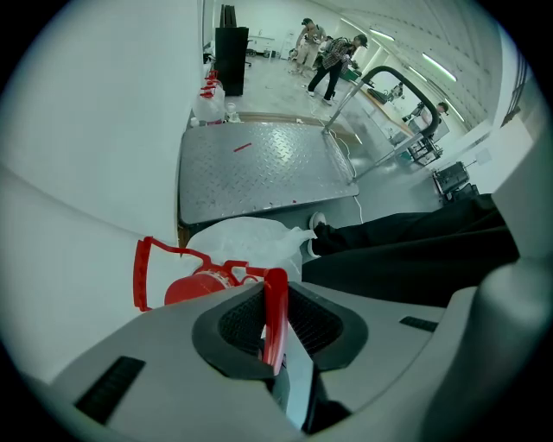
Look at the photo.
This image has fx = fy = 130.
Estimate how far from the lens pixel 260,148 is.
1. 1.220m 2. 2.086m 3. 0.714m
3

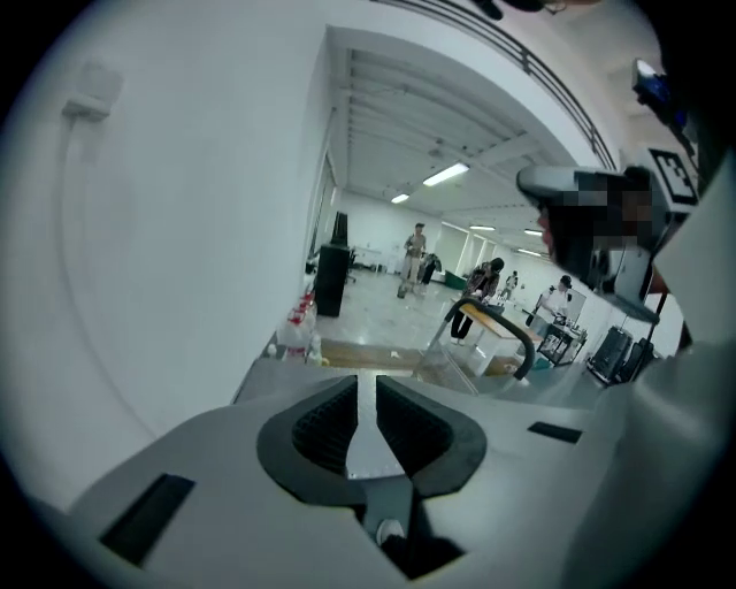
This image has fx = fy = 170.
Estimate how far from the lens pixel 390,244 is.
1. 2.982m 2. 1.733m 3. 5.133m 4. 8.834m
3

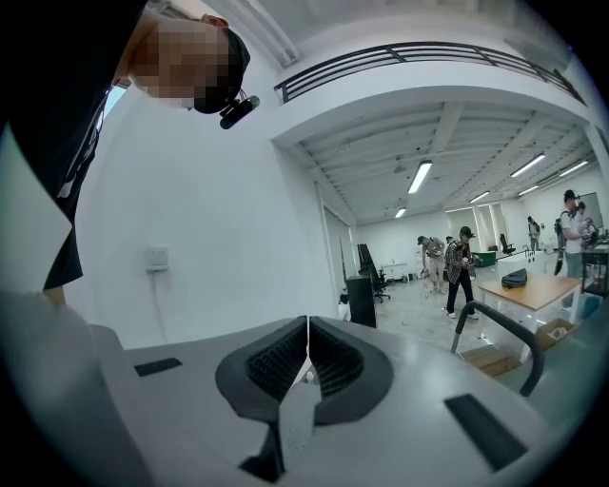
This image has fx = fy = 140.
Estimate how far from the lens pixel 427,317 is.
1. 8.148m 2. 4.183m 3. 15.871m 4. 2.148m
4

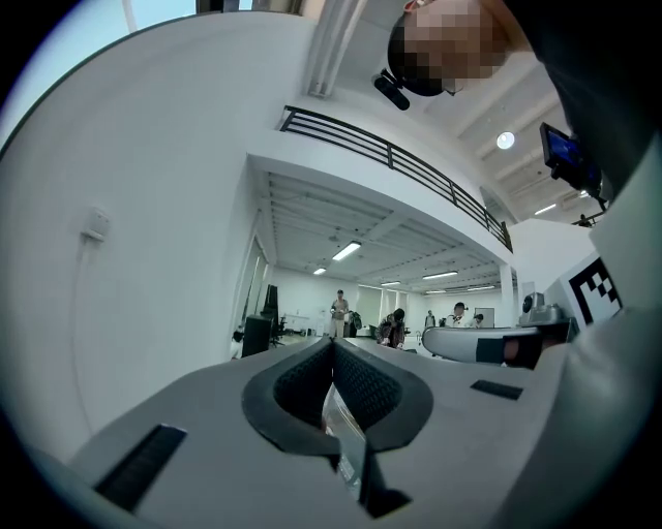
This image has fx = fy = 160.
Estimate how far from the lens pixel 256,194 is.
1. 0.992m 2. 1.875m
2

